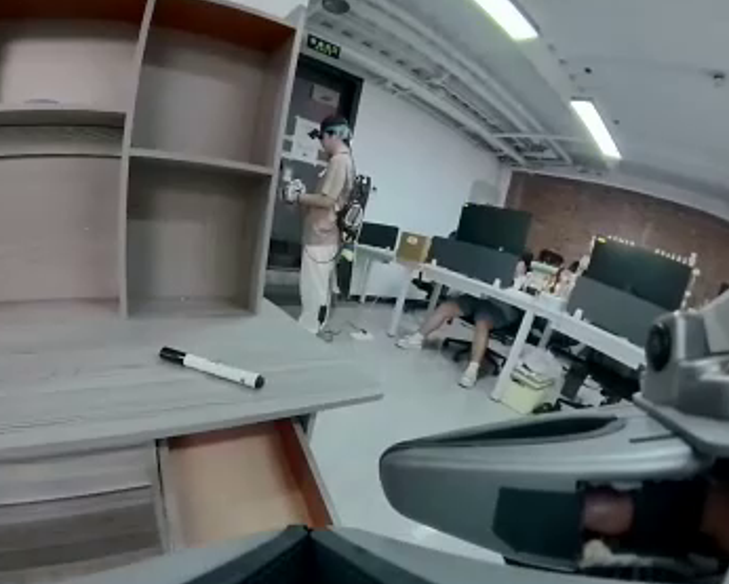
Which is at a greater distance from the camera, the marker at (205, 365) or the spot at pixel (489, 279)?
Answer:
spot at pixel (489, 279)
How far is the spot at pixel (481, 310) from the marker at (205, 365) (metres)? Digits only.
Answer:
2.61
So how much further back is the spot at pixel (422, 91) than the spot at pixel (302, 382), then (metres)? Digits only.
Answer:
3.57
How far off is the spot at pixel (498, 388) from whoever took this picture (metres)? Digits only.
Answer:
2.22
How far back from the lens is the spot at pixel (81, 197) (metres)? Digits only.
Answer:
0.46
